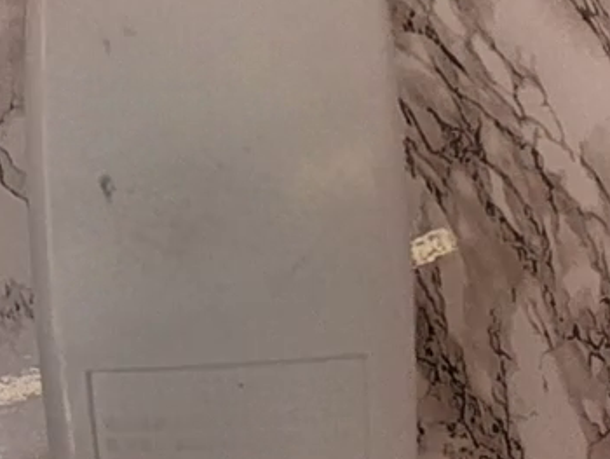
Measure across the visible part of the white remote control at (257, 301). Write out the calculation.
Real span ≈ 5.1 cm
Endpoints: (37, 315), (411, 292)
Apparent span = √((411 − 37)² + (315 − 292)²) = 375 px
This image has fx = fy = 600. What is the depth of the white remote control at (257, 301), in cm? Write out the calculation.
Distance from the camera = focal length × real span ÷ apparent span = 600 × 5.1 ÷ 375 = 8.2 cm
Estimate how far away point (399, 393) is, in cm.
7.7
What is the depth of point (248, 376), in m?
0.08
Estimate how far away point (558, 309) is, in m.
0.18
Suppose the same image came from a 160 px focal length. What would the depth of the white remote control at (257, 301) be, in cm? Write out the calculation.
Distance from the camera = focal length × real span ÷ apparent span = 160 × 5.1 ÷ 375 = 2.2 cm
